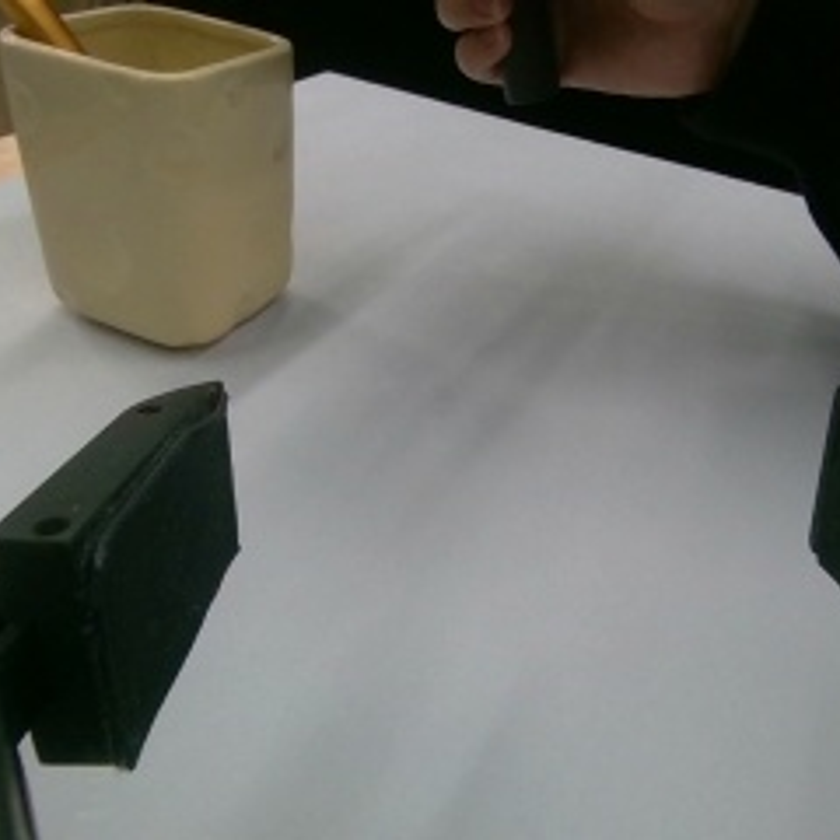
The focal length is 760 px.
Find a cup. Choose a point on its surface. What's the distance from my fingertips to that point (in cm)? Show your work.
Where the fingertips would meet: pixel (515, 433), depth ≈ 11.2 cm
Cup: pixel (152, 117), depth ≈ 25.0 cm
Ahead = object depth - fingertip depth = 25.0 - 11.2 = 13.8 cm
Right of the fingertips ≈ -10.8 cm
Down from the fingertips ≈ -10.2 cm
Straight-line distance = sqrt(ahead^2 + right^2 + down^2) = sqrt(13.8^2 + (-10.8)^2 + (-10.2)^2) = 20.3 cm
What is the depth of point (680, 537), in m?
0.27
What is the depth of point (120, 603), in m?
0.07
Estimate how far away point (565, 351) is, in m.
0.35
